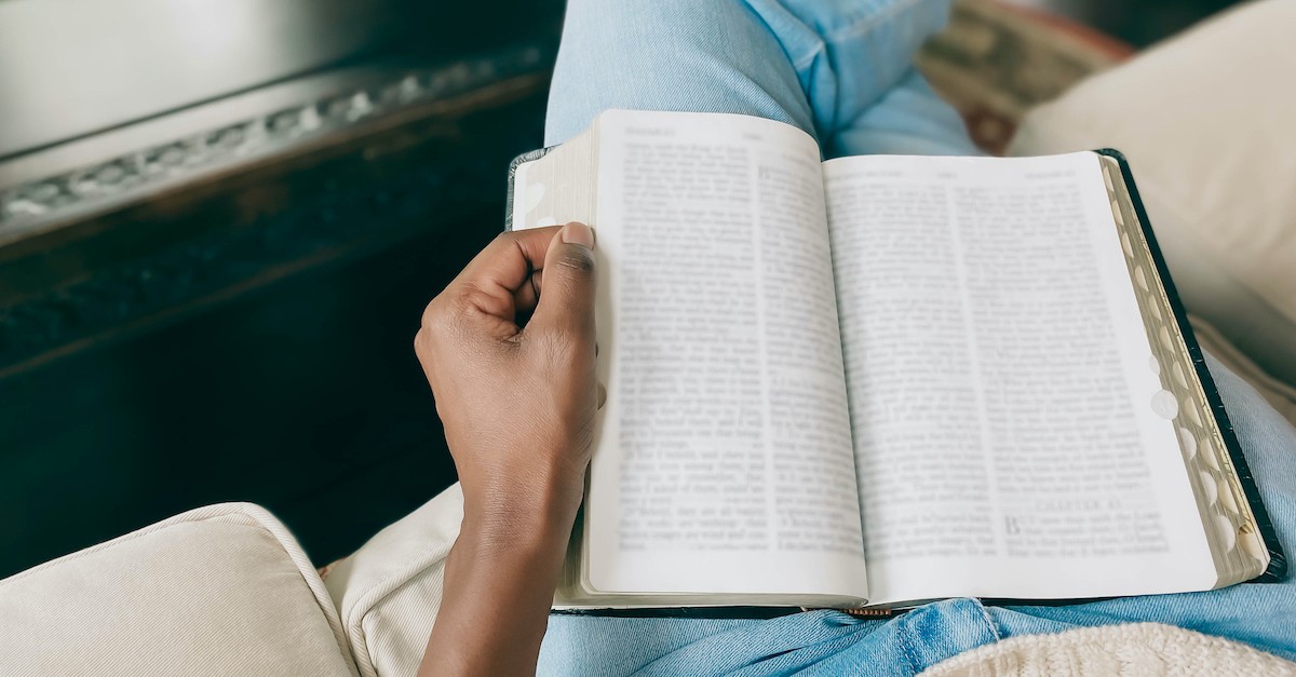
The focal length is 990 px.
How far does the open book extend at its longest? Give it in metres. Roughly is fine. Return JSON. Answer: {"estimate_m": 0.33}
How long is the book page at pixel (717, 365) in reality? Give it in metres. Roughly is fine. Return JSON. Answer: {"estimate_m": 0.20}
how far apart the book page at pixel (717, 365) and the open book at pixel (882, 375)
Give it in metres. Roughly is fine. Return JSON. Answer: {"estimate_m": 0.08}
